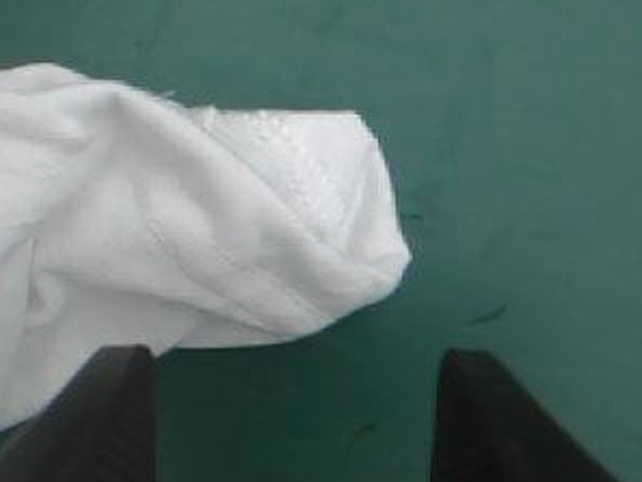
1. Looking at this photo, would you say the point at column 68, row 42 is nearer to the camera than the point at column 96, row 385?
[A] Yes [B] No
[B] No
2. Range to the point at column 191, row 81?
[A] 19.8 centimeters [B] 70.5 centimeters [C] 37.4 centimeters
[A] 19.8 centimeters
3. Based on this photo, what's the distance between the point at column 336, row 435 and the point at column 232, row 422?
1.9 centimeters
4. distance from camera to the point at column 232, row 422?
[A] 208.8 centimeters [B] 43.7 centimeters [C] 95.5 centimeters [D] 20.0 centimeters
[D] 20.0 centimeters
